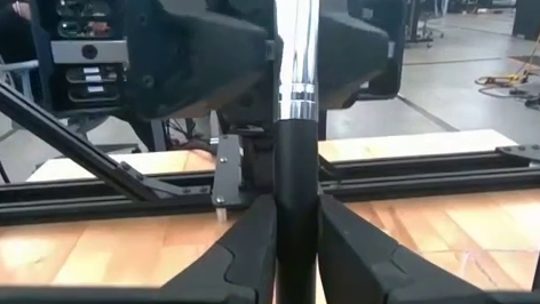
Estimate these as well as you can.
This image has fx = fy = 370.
- Work out how far the makeup brush near (296,46) is from the camera's viewpoint. Measure in cm.
= 10.3
- What's the range from the camera to the surface at (417,223) (cm)?
= 41.9
- Could you tell me how far apart the surface at (468,113) and the surface at (417,223) really are (cm)?
= 307.5
- How far back from the lens is the surface at (474,104) (cm)?
= 331.1
